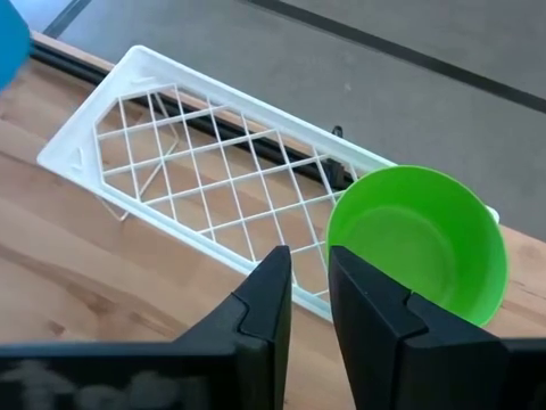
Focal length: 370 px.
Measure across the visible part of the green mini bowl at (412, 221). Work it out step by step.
Actual size ≈ 11.7 cm
Opposite edges: (346, 191), (507, 273)
Apparent size = √((507 - 346)² + (273 - 191)²) = 181 px
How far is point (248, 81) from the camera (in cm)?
151.8
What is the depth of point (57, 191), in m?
0.445
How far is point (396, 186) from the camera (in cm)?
26.5
